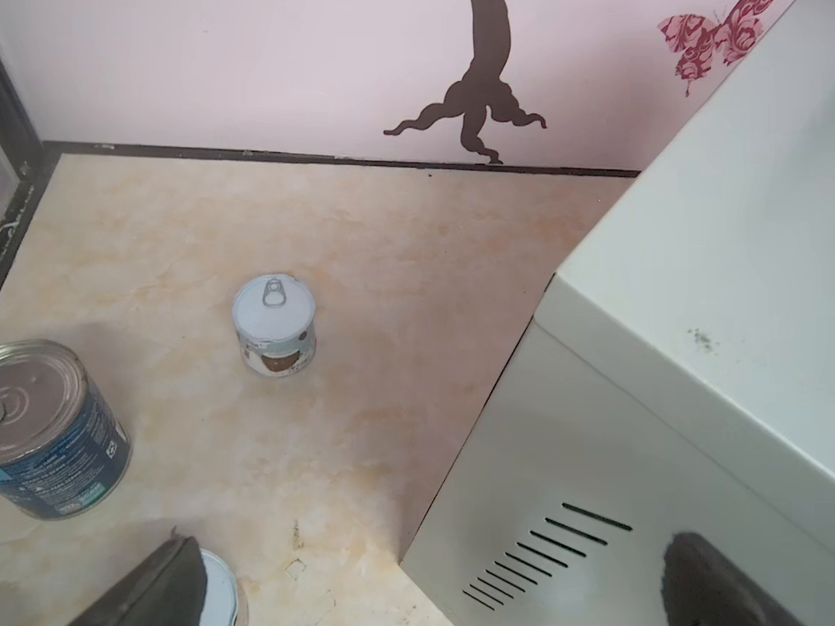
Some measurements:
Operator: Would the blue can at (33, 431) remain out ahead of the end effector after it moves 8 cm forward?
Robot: yes
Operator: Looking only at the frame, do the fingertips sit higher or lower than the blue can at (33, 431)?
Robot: lower
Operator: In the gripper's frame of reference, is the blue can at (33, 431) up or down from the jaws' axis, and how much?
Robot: down by 130 mm
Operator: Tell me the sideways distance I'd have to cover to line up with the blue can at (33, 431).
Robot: left by 252 mm
